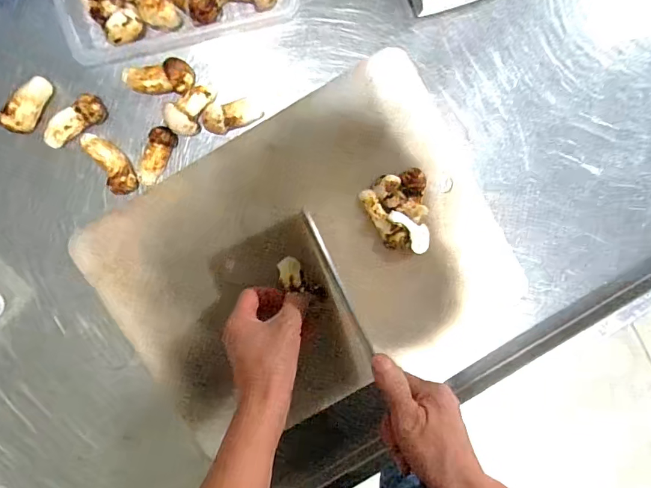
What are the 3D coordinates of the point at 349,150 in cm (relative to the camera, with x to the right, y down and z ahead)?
(2.3, -9.1, 43.3)

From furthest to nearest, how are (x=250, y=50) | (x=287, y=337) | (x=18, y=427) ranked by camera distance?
1. (x=18, y=427)
2. (x=250, y=50)
3. (x=287, y=337)

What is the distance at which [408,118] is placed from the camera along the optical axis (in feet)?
1.455

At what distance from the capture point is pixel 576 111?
447 mm

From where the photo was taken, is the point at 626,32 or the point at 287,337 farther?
the point at 626,32

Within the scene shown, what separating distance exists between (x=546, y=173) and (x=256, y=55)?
12.56 inches

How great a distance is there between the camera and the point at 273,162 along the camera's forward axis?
1.417 ft

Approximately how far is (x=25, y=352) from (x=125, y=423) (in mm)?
129

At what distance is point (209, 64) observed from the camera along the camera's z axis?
436mm

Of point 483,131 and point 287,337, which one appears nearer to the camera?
point 287,337

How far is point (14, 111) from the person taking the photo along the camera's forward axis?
0.404 m

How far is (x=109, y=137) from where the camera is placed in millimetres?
435

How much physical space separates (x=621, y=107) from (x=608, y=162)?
0.181ft

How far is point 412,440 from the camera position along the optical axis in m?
0.336

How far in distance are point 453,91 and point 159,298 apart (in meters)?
0.366

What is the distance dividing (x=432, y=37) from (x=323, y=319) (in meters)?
0.303

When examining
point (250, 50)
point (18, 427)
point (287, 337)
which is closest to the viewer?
point (287, 337)

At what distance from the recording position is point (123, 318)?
0.455m

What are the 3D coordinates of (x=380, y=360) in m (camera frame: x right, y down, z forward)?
(0.044, 0.094, 0.358)

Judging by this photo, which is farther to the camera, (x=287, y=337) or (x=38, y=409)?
(x=38, y=409)

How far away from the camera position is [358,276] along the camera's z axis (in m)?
0.463

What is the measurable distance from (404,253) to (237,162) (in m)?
0.190

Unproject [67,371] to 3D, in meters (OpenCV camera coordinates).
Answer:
(-0.278, 0.137, 0.478)
